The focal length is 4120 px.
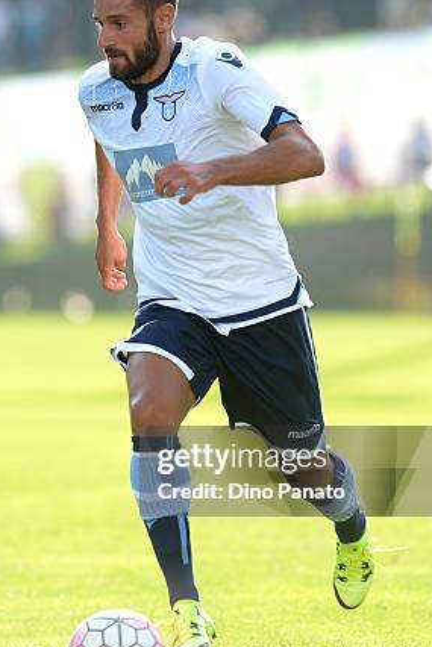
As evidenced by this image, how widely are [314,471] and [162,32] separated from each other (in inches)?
72.4

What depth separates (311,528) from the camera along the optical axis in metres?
21.8

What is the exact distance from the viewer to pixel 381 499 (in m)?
18.6

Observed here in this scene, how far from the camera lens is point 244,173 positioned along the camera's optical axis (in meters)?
13.2

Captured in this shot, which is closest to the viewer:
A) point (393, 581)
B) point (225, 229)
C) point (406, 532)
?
point (225, 229)

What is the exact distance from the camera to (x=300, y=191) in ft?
231

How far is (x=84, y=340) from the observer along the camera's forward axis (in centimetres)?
5681

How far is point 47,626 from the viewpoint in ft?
51.1

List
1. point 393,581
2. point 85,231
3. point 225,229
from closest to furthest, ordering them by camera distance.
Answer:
point 225,229, point 393,581, point 85,231

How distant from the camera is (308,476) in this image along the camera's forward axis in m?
14.9

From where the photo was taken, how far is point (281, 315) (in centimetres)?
1448

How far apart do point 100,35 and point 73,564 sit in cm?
547

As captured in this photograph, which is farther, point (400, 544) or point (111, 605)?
point (400, 544)

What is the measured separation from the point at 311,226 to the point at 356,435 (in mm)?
47686

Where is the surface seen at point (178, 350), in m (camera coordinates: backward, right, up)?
(-14.07, -0.13, -0.09)

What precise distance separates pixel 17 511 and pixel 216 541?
247 cm

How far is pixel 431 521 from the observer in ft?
72.7

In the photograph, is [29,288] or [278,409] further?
[29,288]

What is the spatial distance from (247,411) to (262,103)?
1342mm

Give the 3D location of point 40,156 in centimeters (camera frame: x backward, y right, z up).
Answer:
(-7886, -337, 320)

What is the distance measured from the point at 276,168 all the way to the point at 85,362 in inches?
1355

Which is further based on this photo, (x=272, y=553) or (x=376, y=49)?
(x=376, y=49)

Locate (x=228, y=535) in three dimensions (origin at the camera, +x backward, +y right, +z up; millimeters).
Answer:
(-21283, 63, -1097)
